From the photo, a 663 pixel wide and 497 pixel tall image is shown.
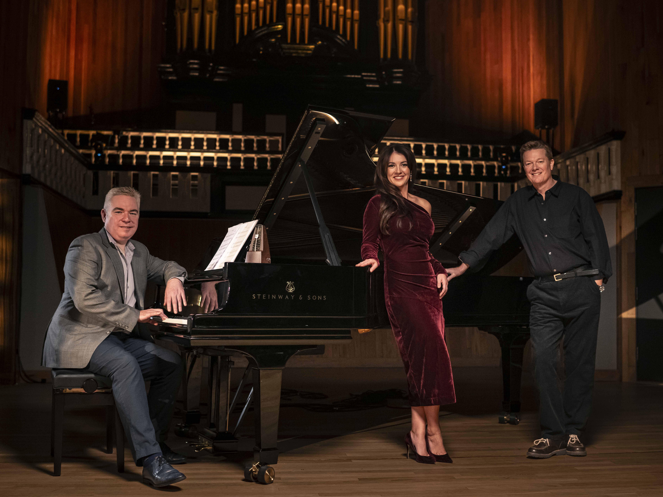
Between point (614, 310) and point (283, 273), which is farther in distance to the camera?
point (614, 310)

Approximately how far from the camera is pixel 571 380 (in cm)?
299

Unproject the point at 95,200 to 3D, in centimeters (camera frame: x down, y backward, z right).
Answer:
(-52, -693, -254)

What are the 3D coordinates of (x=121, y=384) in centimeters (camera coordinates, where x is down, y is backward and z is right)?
(53, -253, -82)

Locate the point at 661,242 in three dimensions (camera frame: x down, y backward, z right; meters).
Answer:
(-0.05, -5.78, 2.97)

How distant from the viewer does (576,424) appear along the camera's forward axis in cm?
301

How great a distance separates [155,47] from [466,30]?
4049mm

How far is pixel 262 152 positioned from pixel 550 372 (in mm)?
4761

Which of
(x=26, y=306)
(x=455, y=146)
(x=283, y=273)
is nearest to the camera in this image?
(x=283, y=273)

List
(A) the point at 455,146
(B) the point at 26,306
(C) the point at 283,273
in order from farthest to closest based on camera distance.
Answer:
(A) the point at 455,146, (B) the point at 26,306, (C) the point at 283,273

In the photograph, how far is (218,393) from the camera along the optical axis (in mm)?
2989

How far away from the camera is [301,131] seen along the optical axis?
2.88m

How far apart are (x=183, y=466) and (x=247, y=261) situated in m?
0.92

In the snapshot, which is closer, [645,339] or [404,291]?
[404,291]

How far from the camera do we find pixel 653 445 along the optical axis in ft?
10.6

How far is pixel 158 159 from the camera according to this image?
713 centimetres

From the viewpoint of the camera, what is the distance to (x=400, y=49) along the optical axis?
7.89 metres

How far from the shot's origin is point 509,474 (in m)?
2.68

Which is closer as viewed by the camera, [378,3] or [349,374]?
[349,374]

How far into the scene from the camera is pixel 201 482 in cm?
254

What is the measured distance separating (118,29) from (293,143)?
6171mm

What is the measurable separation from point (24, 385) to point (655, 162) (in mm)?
5818

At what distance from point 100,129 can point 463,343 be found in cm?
459
